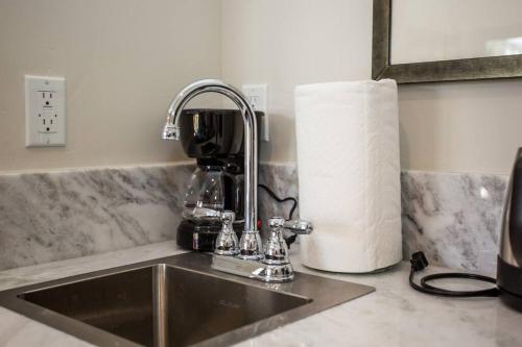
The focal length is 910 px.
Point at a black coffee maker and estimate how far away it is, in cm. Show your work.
Location: (212, 174)
Edges: (204, 250), (218, 108)
Apparent size = √((218 − 204)² + (250 − 108)²) = 143 px
True size ≈ 23.8 cm
Distance from the camera = focal length × true size ÷ apparent size = 910 × 23.8 ÷ 143 = 151.5 cm
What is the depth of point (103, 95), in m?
1.508
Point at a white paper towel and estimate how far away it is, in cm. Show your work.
Location: (350, 175)
Edges: (346, 83), (354, 271)
Apparent size = √((354 − 346)² + (271 − 83)²) = 188 px
True size ≈ 27.7 cm
Distance from the camera = focal length × true size ÷ apparent size = 910 × 27.7 ÷ 188 = 134.1 cm
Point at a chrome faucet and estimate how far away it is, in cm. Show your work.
Location: (250, 154)
Edges: (202, 81), (262, 256)
Apparent size = √((262 − 202)² + (256 − 81)²) = 185 px
True size ≈ 28.5 cm
Distance from the camera = focal length × true size ÷ apparent size = 910 × 28.5 ÷ 185 = 140.2 cm
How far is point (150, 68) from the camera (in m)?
1.587
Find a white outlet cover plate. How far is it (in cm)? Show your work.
Location: (45, 110)
Edges: (45, 76), (45, 146)
Apparent size = 146 − 76 = 70 px
True size ≈ 10.9 cm
Distance from the camera = focal length × true size ÷ apparent size = 910 × 10.9 ÷ 70 = 141.7 cm
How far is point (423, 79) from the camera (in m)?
1.407
